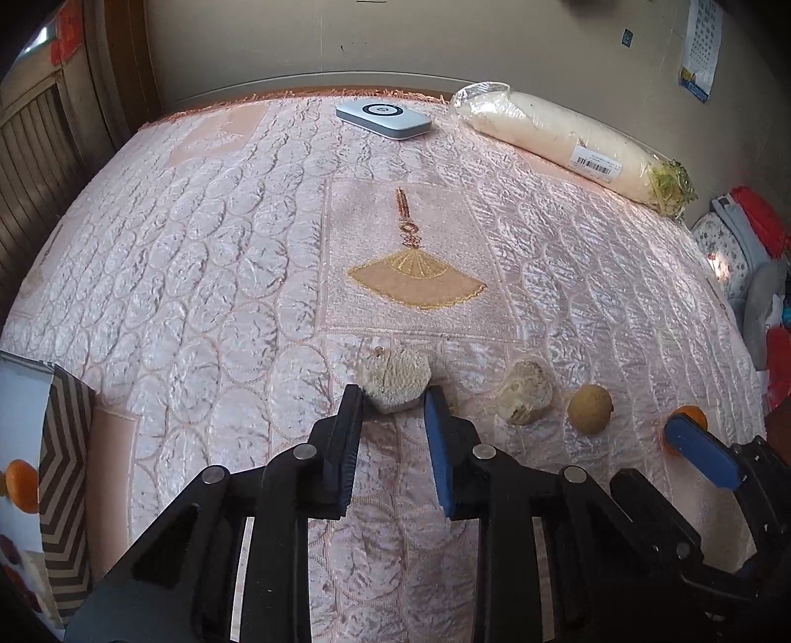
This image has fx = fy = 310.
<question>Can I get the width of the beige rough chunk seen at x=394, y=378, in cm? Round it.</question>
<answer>The beige rough chunk seen at x=394, y=378: about 3 centimeters.</answer>
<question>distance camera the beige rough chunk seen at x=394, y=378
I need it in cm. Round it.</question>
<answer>I'd say 12 centimeters.</answer>
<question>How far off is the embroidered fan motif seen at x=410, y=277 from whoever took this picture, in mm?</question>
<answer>I'd estimate 168 millimeters.</answer>
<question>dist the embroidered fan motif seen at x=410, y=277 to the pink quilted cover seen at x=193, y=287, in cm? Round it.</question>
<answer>Close to 13 centimeters.</answer>
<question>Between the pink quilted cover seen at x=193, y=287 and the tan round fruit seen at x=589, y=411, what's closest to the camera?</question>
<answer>The tan round fruit sits closer.</answer>
